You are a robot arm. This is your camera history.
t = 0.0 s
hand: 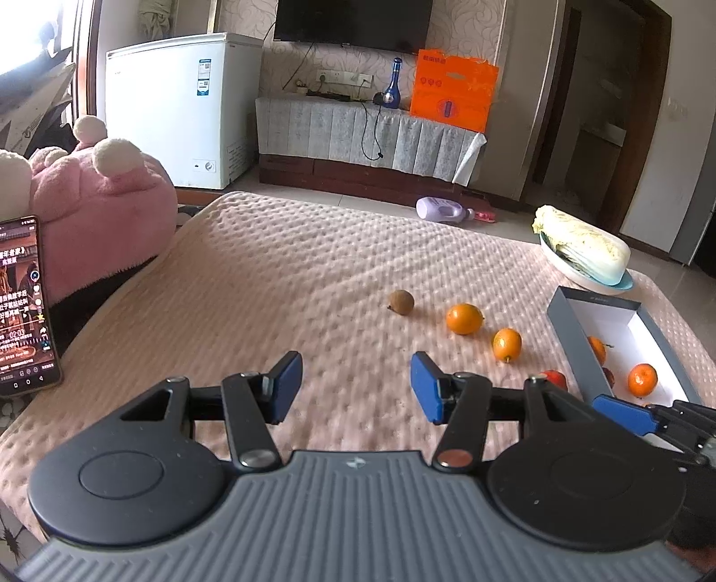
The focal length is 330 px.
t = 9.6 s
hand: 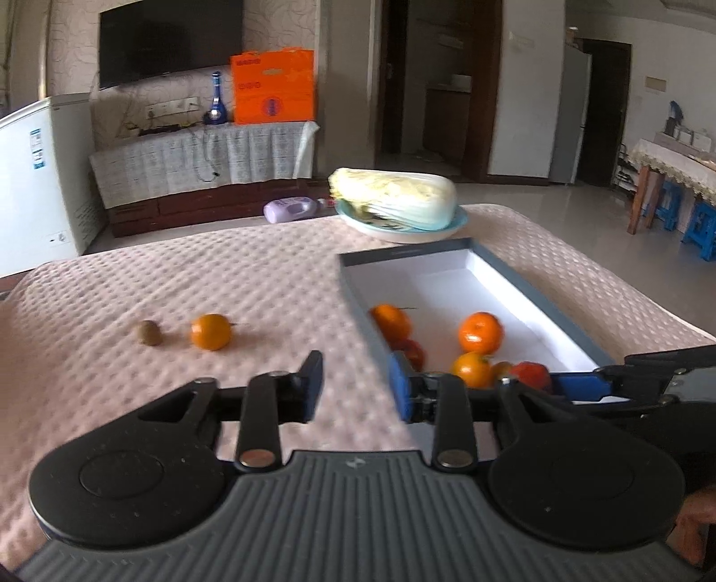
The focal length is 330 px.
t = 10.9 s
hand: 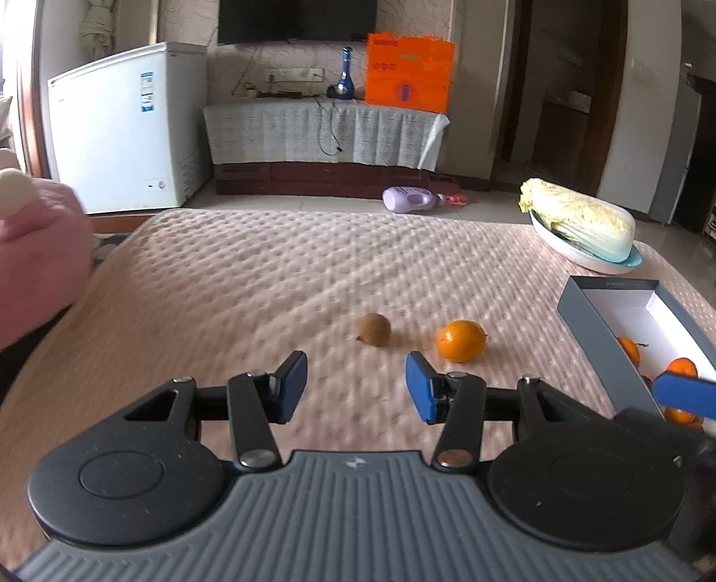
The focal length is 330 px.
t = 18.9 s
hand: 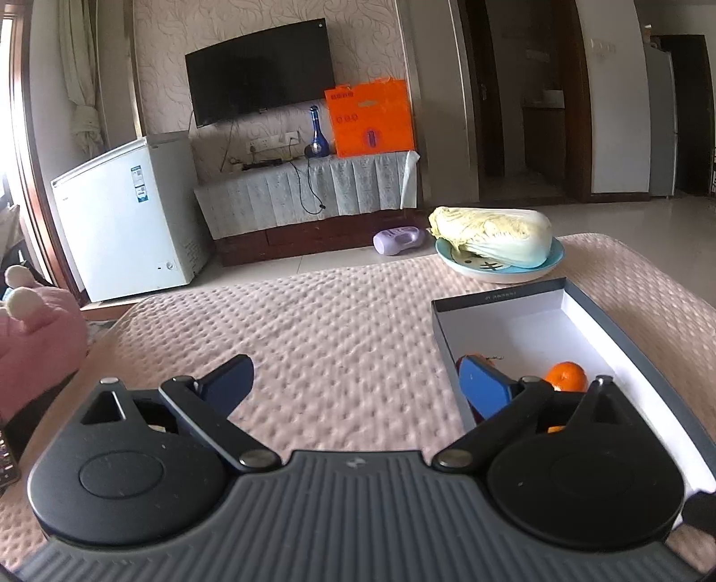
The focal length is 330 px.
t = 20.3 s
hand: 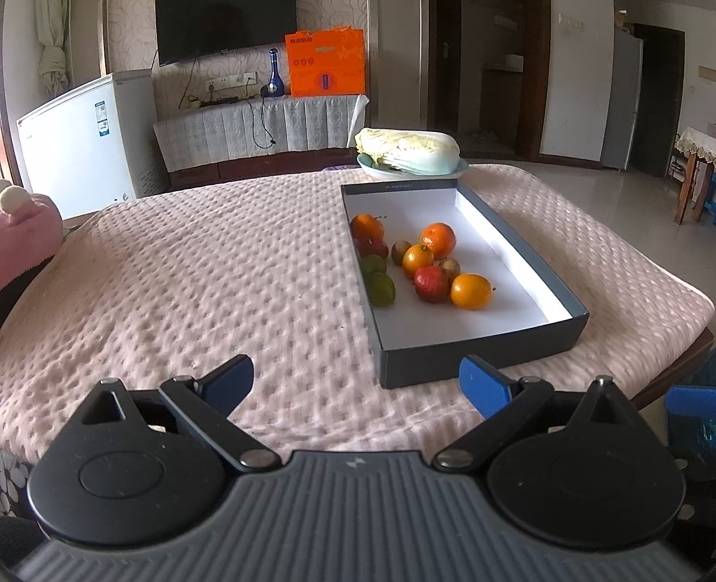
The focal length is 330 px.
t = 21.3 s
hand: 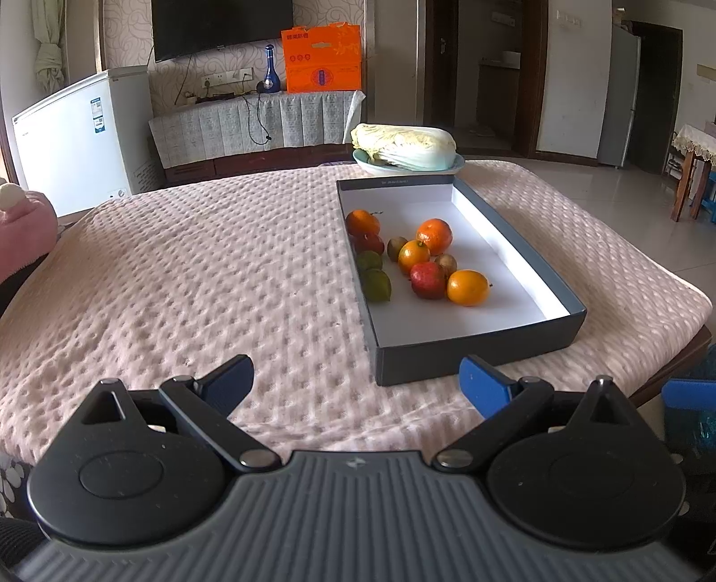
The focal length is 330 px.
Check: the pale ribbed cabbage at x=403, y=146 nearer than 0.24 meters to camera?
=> no
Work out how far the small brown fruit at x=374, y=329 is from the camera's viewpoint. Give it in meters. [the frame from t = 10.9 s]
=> Estimated at 0.25 meters.
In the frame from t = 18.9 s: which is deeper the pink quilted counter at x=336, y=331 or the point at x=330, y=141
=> Probably the point at x=330, y=141.
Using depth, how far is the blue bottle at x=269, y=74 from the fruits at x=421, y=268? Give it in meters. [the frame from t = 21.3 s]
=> Roughly 1.94 meters in a straight line.
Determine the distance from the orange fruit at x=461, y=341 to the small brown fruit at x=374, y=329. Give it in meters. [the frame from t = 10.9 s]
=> I'd say 0.07 meters.
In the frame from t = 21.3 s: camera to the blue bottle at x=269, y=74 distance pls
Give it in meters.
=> It's about 1.67 meters away.
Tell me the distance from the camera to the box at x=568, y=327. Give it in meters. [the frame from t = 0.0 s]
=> It's about 0.33 meters away.
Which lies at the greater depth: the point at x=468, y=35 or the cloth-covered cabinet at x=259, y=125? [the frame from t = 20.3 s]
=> The point at x=468, y=35.
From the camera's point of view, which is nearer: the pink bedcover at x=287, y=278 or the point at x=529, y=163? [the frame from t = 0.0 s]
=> It's the pink bedcover at x=287, y=278.
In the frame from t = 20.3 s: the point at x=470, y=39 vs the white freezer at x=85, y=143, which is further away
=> The point at x=470, y=39 is further.
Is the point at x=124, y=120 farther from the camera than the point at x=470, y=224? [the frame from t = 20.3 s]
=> yes
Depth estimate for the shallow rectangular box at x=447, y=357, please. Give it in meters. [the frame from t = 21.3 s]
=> That's 0.22 meters.
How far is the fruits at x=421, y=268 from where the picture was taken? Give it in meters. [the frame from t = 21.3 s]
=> Its depth is about 0.29 meters.
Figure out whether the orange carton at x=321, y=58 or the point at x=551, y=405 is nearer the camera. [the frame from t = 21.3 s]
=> The nearer one is the point at x=551, y=405.
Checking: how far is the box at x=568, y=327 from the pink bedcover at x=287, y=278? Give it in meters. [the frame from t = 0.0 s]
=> 0.33 meters or so.
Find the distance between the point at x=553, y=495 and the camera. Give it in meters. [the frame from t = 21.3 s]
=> 0.04 meters, roughly.
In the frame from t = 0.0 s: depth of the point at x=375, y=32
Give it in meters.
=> Around 1.56 meters.
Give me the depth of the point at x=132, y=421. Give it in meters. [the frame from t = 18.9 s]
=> Somewhere near 0.06 meters.
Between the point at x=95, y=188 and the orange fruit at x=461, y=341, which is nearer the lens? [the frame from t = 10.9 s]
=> It's the orange fruit at x=461, y=341.
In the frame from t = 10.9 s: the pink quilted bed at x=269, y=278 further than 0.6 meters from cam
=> no
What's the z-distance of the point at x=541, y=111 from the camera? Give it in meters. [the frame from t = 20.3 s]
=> The camera is 2.12 meters from the point at x=541, y=111.
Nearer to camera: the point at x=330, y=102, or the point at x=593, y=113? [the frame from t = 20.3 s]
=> The point at x=330, y=102, by the look of it.
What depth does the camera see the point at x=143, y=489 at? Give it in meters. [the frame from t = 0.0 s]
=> Maybe 0.04 meters.
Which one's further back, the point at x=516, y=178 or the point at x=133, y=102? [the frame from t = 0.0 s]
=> The point at x=516, y=178 lies farther out.
